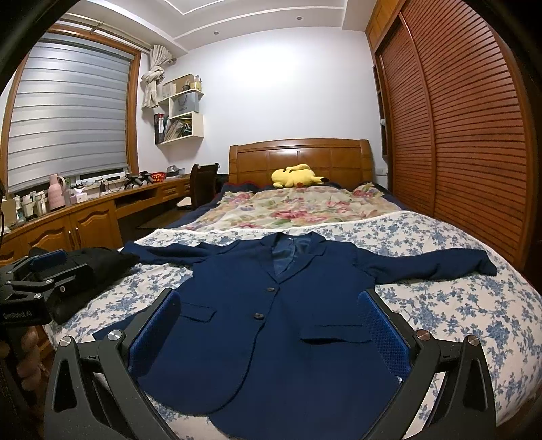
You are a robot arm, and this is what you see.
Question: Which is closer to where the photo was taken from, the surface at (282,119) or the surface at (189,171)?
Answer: the surface at (282,119)

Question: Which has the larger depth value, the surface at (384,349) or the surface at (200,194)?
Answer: the surface at (200,194)

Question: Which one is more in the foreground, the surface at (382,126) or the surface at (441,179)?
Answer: the surface at (441,179)

